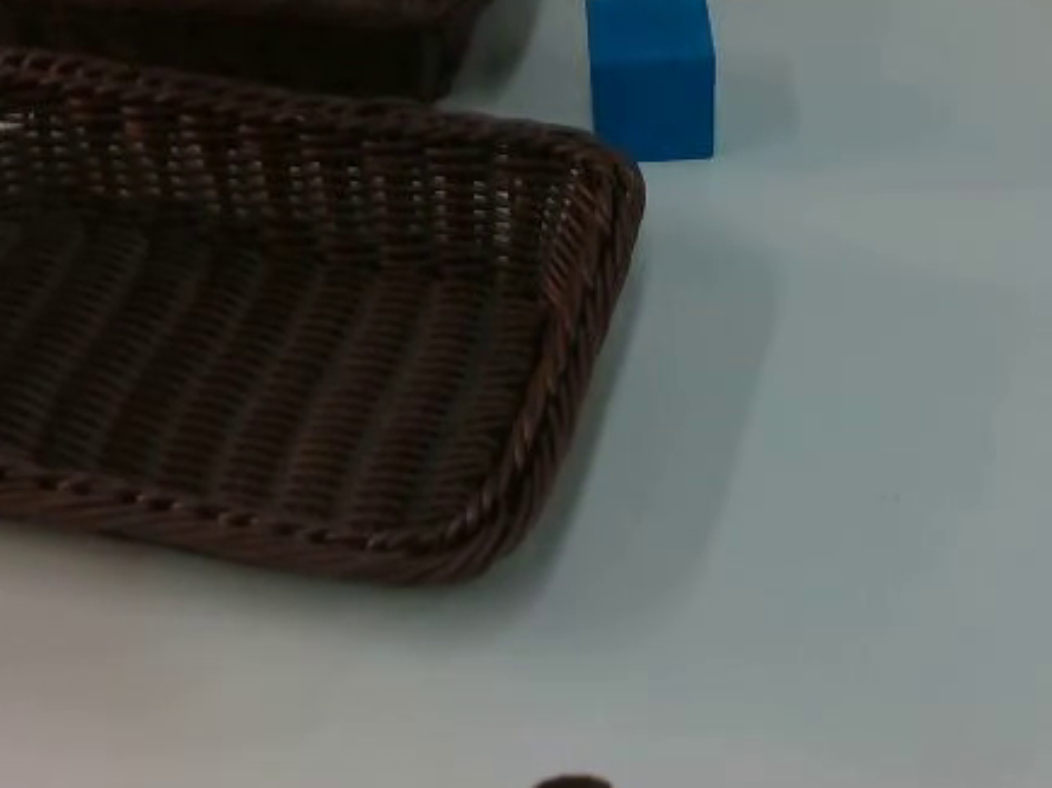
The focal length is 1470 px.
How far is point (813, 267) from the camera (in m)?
0.564
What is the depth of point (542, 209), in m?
0.519
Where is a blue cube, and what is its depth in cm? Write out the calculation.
Location: (654, 68)
Edges: (588, 78), (716, 71)
Apparent size = √((716 − 588)² + (78 − 71)²) = 128 px
Physical size ≈ 5.0 cm
Distance = focal length × physical size / apparent size = 1470 × 5.0 / 128 = 57.4 cm
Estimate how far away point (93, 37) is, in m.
0.588
